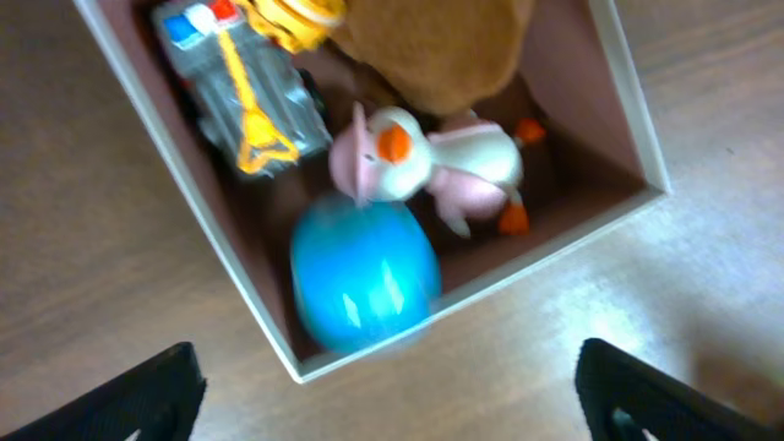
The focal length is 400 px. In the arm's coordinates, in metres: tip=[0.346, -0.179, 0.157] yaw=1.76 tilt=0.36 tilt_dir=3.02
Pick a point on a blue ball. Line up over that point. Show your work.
Blue ball: pixel (363, 255)
Where the gripper would land: (370, 280)
Offset right in the image ~ -0.003 m
Offset up in the image ~ 0.010 m
Image right, in the arm's axes = (cos(yaw), sin(yaw)) = (cos(1.76), sin(1.76)) = (-0.188, 0.982)
Image up, in the arm's axes = (-sin(yaw), cos(yaw)) = (-0.982, -0.188)
Move = offset right * image right + offset up * image up = -0.003 * (-0.188, 0.982) + 0.010 * (-0.982, -0.188) = (-0.009, -0.005) m
Target = tip + move = (0.346, -0.179) + (-0.009, -0.005) = (0.337, -0.184) m
Length of the move = sqrt((-0.009)**2 + (-0.005)**2) = 0.010 m
Lined up already (within 0.02 m)? 0.010 < 0.02, so yes
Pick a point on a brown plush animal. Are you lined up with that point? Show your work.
Brown plush animal: pixel (439, 44)
Where the gripper would land: (370, 280)
Offset right in the image ~ 0.031 m
Offset up in the image ~ 0.104 m
Image right, in the arm's axes = (cos(yaw), sin(yaw)) = (cos(1.76), sin(1.76)) = (-0.188, 0.982)
Image up, in the arm's axes = (-sin(yaw), cos(yaw)) = (-0.982, -0.188)
Move = offset right * image right + offset up * image up = 0.031 * (-0.188, 0.982) + 0.104 * (-0.982, -0.188) = (-0.108, 0.011) m
Target = tip + move = (0.346, -0.179) + (-0.108, 0.011) = (0.238, -0.168) m
Length of the move = sqrt((-0.108)**2 + 0.011**2) = 0.109 m
Lined up (within 0.02 m)? 0.109 >= 0.02, so no
